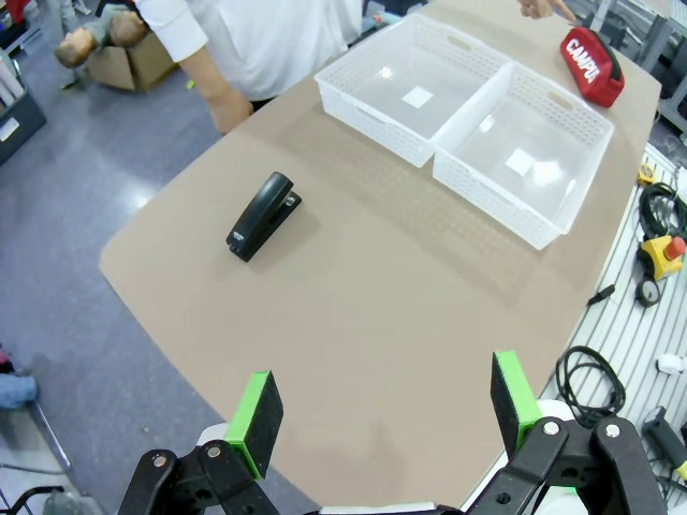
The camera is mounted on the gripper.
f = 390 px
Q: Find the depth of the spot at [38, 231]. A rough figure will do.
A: 63 in.
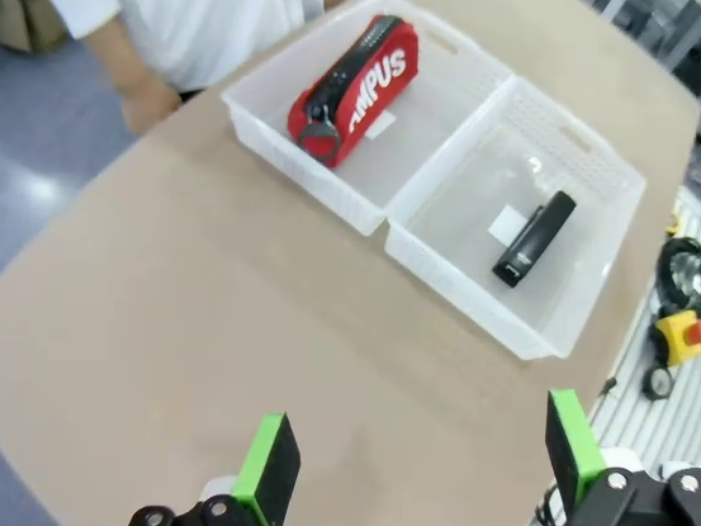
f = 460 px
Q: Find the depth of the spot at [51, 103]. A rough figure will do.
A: 62 in.
